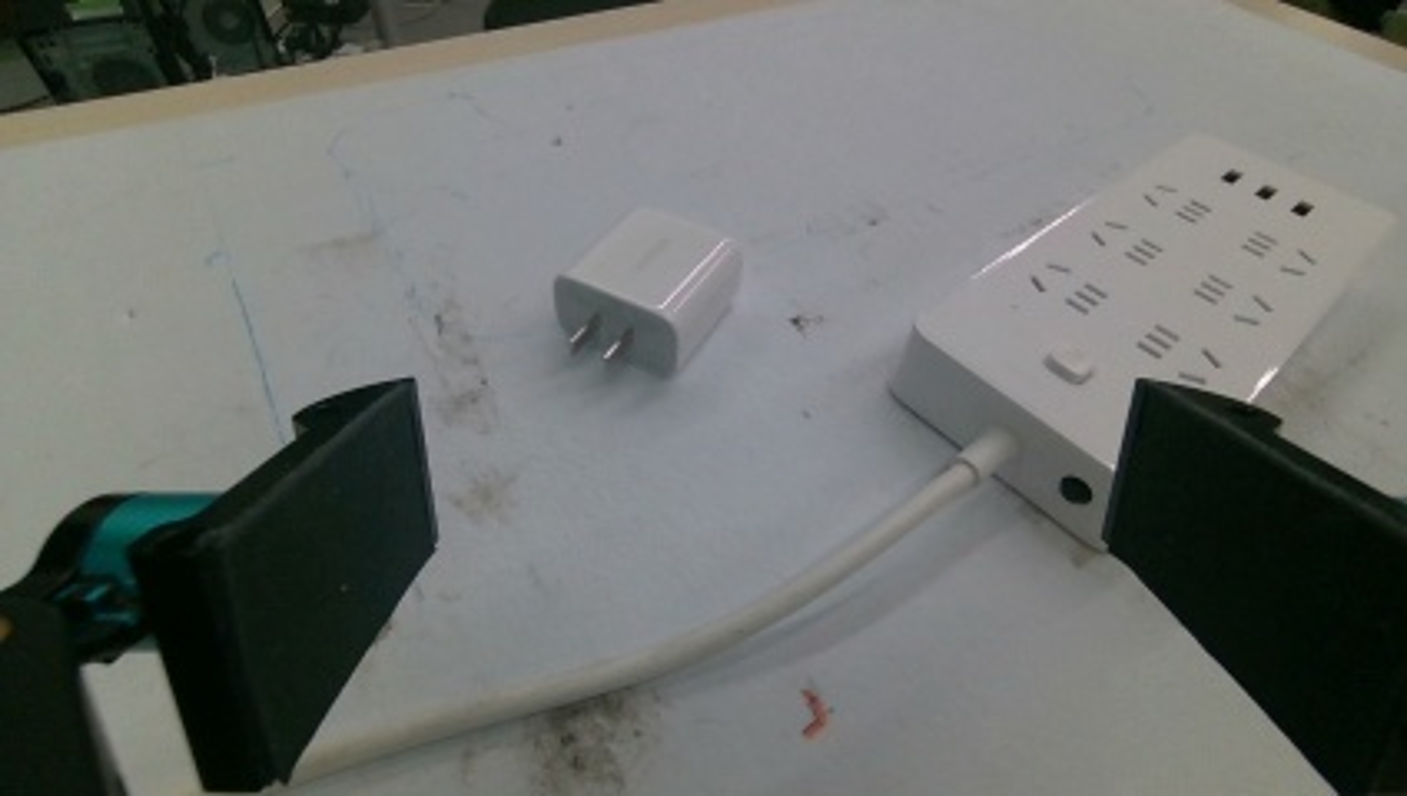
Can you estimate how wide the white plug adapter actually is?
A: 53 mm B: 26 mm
A
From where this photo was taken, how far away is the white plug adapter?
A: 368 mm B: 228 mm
B
